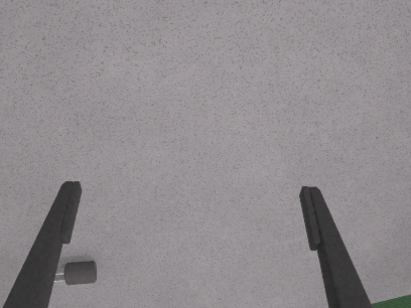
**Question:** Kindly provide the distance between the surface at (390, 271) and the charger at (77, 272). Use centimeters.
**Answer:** 36.5 cm

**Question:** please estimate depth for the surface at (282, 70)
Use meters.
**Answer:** 0.312 m

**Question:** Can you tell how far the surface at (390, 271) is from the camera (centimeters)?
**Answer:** 53.7 cm

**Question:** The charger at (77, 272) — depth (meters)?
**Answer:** 0.426 m

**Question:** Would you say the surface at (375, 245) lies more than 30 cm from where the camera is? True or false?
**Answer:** true

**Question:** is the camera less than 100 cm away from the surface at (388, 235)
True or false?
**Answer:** true

